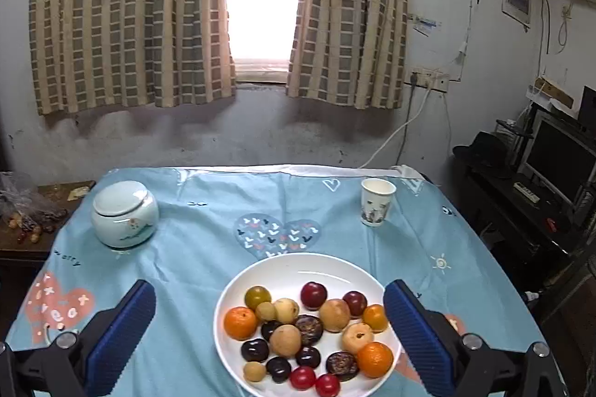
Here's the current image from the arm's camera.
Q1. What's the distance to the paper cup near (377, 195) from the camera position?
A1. Close to 52.1 centimeters.

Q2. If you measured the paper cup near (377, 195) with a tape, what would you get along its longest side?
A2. Estimated 9.9 centimeters.

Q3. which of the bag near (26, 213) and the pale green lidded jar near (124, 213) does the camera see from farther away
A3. I'd go with the bag.

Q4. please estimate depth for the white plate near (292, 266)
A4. I'd estimate 44.1 centimeters.

